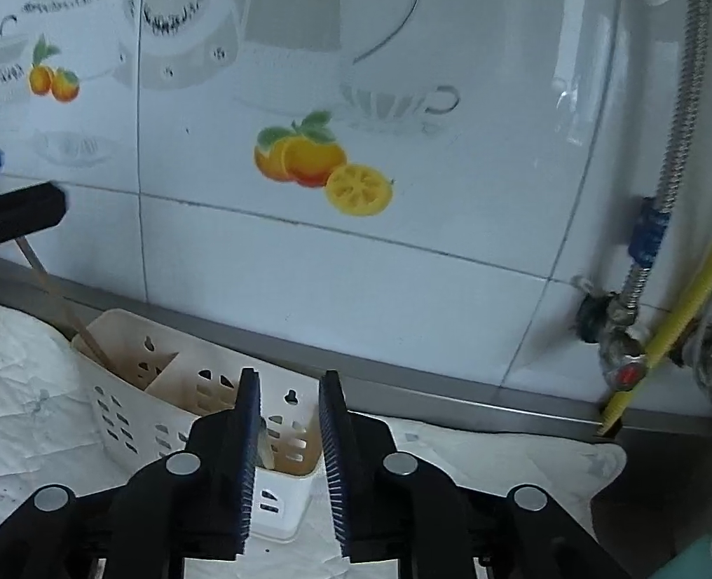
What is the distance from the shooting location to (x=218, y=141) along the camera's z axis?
0.935 feet

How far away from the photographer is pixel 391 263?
31.7cm

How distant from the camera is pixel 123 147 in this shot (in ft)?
0.96

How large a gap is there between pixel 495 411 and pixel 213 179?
0.973ft

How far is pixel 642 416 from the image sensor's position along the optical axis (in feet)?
1.13

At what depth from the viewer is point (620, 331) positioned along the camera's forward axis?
26.9 centimetres

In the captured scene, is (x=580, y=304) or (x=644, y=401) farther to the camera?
(x=644, y=401)

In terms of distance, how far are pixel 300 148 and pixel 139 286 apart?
0.20 meters

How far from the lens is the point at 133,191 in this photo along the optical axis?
0.31 metres

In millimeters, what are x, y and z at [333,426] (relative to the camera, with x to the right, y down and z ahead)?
(-5, 31, 95)

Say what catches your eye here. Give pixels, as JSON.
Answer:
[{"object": "chopsticks", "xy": [61, 300]}, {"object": "teal bottle", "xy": [685, 569]}, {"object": "basket", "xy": [144, 380]}]

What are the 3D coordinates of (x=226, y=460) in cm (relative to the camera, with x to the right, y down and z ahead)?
(-2.5, 3.5, 7.9)

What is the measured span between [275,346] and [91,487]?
21.4 centimetres

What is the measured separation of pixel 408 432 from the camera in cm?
35.0

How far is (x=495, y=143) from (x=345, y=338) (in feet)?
0.63

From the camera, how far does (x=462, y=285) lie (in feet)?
1.05

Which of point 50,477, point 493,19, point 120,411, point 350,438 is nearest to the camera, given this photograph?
point 350,438

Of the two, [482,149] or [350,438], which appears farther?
[482,149]
